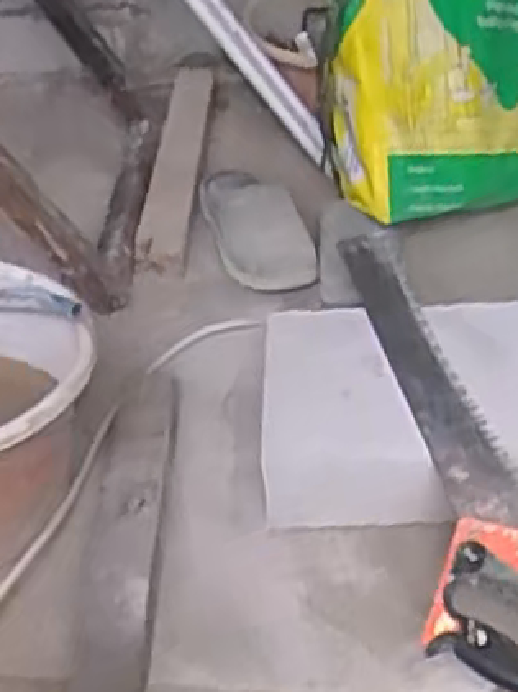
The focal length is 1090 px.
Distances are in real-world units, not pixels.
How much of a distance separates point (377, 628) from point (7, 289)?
468 mm

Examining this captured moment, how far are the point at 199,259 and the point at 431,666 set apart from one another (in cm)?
60.5

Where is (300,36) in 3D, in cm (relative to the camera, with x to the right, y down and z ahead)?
(5.8, -43.2, 150.8)

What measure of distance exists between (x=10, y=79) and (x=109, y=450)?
0.865m

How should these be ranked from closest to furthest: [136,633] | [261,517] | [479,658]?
[479,658] → [136,633] → [261,517]

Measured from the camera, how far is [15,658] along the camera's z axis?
3.230ft

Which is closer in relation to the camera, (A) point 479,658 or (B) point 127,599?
(A) point 479,658

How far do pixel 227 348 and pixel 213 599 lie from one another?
12.68 inches

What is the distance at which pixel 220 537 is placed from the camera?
1.054 metres

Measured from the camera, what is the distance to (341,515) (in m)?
1.040

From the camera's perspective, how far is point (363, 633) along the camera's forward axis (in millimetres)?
958

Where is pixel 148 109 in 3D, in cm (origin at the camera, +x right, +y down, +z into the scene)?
(-15.9, -34.2, 157.7)

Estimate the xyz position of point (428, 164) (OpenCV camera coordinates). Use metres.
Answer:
(0.201, -0.214, 1.276)

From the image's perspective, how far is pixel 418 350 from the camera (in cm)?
106.9

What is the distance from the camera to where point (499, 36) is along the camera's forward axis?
1260 mm

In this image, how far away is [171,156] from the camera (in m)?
1.475

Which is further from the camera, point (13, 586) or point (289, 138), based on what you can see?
point (289, 138)

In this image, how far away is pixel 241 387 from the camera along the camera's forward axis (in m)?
1.204

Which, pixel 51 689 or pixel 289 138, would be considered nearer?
pixel 51 689

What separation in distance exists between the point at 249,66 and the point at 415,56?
22.9 centimetres

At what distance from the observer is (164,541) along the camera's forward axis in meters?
1.061

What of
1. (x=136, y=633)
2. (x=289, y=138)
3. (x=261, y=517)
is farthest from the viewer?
(x=289, y=138)

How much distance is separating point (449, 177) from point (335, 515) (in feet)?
1.535
